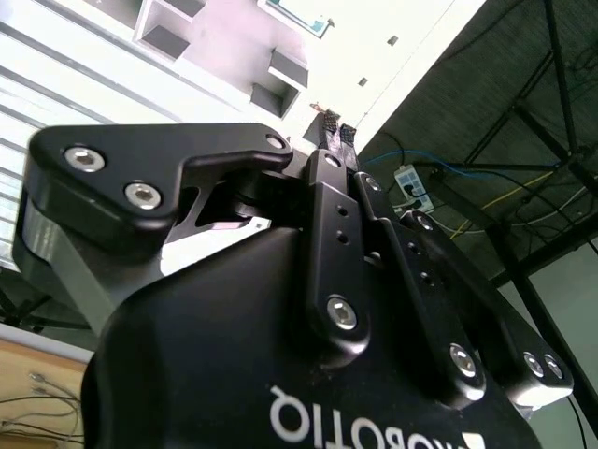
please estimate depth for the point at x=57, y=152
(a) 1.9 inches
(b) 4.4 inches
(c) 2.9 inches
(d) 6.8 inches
c
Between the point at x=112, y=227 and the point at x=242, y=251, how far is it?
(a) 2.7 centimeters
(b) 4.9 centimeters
a
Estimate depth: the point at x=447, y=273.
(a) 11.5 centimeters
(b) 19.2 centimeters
a
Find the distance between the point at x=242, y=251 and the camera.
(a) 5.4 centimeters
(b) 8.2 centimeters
b
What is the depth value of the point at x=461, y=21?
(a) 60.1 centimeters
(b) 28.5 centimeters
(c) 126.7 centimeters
b
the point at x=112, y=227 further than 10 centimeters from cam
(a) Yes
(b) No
b
